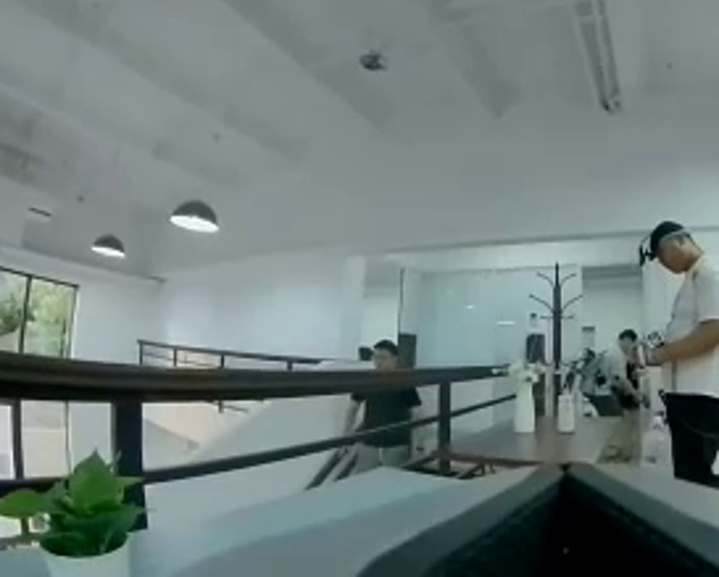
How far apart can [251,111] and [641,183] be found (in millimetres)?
4241

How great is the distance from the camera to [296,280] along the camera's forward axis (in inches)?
206.42

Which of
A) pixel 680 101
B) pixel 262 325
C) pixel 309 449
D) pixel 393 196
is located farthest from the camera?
pixel 262 325

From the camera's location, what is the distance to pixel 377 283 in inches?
240.50

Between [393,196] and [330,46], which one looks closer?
[330,46]

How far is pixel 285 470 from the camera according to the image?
9.811 feet

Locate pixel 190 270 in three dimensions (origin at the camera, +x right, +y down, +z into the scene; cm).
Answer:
(-268.1, -27.1, 682.4)

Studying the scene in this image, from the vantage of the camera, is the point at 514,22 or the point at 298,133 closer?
the point at 514,22

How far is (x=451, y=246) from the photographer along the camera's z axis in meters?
3.942

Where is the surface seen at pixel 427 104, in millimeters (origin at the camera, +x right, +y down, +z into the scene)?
(603, -1953, 4045)

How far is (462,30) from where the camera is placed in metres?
2.895

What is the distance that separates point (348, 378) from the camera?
138.9cm

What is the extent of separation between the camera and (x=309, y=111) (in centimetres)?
454.5

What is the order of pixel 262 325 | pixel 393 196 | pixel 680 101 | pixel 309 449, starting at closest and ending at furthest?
pixel 309 449 → pixel 680 101 → pixel 393 196 → pixel 262 325

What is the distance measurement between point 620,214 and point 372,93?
110.49 inches

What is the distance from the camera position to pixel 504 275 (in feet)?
16.702

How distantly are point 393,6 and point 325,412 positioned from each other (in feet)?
10.579

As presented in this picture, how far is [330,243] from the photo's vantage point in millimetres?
4936

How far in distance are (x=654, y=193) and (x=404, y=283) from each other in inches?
147.16

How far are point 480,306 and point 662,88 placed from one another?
3.560 m

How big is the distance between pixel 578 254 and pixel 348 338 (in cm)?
289.8

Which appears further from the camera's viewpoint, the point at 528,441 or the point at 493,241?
the point at 493,241

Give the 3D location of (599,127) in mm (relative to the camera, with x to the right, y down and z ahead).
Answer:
(2086, -1549, 3049)
